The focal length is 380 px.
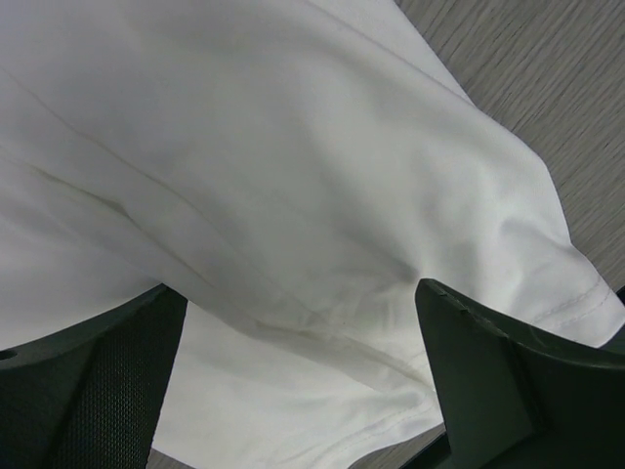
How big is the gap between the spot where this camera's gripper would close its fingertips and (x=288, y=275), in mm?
7

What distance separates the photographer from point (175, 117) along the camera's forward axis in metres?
0.115

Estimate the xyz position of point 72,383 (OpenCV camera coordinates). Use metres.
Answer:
(-0.048, 0.029, 0.075)

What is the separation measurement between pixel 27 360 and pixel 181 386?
0.115 m

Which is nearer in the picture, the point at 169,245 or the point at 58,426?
the point at 58,426

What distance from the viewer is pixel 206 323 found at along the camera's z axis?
0.522ft

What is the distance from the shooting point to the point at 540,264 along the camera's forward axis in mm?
160

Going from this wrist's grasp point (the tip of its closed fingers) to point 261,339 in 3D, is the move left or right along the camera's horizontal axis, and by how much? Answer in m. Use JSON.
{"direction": "left", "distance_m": 0.019}

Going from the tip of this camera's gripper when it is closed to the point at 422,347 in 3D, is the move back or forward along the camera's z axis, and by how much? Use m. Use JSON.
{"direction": "forward", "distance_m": 0.025}

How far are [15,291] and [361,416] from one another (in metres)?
0.163

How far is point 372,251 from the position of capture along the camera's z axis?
0.148 metres

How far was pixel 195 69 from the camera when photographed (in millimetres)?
107

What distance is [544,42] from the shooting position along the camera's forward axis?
11.5 cm

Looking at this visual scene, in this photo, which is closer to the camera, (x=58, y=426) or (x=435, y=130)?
(x=58, y=426)

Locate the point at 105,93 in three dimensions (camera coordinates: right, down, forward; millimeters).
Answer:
(-59, -41, 108)

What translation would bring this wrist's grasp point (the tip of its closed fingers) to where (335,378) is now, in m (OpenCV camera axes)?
(0.014, 0.048, 0.029)

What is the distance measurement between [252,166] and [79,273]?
77 mm

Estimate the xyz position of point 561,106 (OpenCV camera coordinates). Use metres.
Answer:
(0.083, -0.044, 0.127)

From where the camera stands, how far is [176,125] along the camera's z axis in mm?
116

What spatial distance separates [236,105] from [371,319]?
10.2cm

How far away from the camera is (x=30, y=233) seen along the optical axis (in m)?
0.132

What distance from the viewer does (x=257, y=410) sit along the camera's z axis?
18.7cm

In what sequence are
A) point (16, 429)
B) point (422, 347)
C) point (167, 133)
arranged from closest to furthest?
point (16, 429) < point (167, 133) < point (422, 347)

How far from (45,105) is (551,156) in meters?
0.164

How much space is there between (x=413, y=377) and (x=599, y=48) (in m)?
0.147

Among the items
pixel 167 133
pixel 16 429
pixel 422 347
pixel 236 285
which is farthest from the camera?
pixel 422 347

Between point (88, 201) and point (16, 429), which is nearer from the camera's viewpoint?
point (16, 429)
